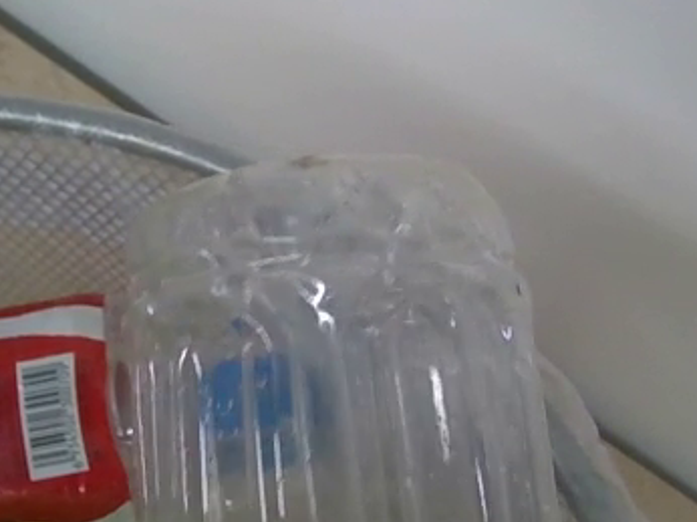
Do you know how wide the barcoded label is, in centimetres? Digits only.

1.1

please estimate depth for the barcoded label
Give it in centimetres. Digits only.

16.5

What would a ruler say the barcoded label is, lengthwise, in centimetres? Digits only.

2.5

